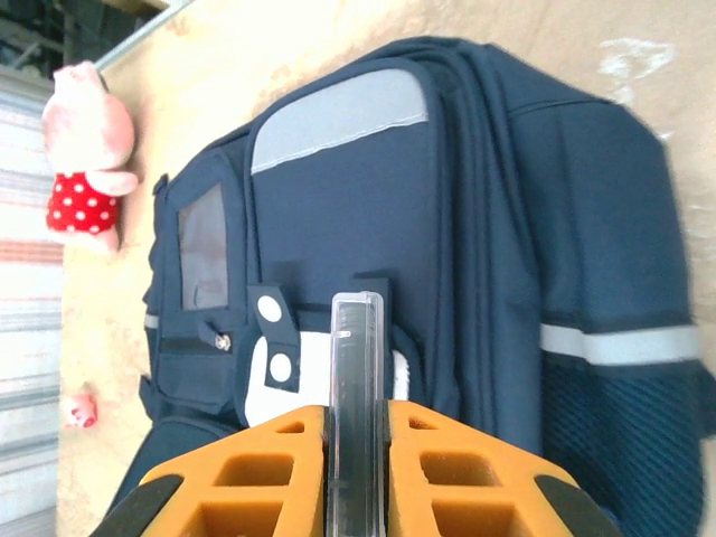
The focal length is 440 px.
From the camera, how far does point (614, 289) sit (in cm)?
14.4

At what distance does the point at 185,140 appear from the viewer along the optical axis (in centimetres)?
45.9

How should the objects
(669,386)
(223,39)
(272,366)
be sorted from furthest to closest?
1. (223,39)
2. (272,366)
3. (669,386)

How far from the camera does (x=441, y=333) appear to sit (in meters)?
0.168

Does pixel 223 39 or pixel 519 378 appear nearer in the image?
pixel 519 378

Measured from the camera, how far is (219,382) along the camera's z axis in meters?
0.279

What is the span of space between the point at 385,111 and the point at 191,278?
202mm

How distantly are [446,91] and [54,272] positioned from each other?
75.3 cm

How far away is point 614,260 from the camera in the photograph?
0.146 meters

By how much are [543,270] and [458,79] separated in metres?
0.088

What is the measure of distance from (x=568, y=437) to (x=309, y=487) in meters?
0.136

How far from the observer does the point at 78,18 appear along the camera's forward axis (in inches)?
108.84

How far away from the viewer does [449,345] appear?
0.549 feet

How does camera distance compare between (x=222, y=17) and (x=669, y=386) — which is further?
(x=222, y=17)

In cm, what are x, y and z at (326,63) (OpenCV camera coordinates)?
(-2.6, -15.7, 33.4)

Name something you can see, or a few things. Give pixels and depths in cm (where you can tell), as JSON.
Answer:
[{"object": "backpack", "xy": [448, 224], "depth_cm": 16.9}, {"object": "small flat clear-grey plastic pack", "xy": [358, 348]}]

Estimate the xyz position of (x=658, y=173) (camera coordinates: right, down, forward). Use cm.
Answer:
(10.3, -3.2, 15.0)

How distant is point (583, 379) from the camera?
0.523 ft
